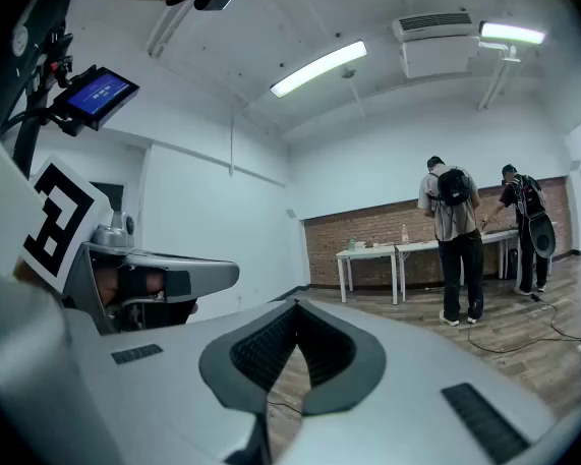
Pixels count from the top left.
Q1. How far is the point at (x=346, y=153) located from the point at (x=344, y=121) in m? Answer in JSON.
A1. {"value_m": 0.68}

Q2. How much is the distance from the point at (x=207, y=128) to the point at (x=333, y=116) in m? Answer in JSON.
A2. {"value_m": 2.12}

Q3. When you look at this photo, can you tell me which of the two, the point at (x=207, y=128) or the point at (x=333, y=116), is positioned farther away from the camera that took it? Answer in JSON.
A3. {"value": "point at (x=333, y=116)"}

Q4. For this image, determine the depth of the point at (x=344, y=121). (Unit: m) Answer in JSON.
A4. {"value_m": 2.42}

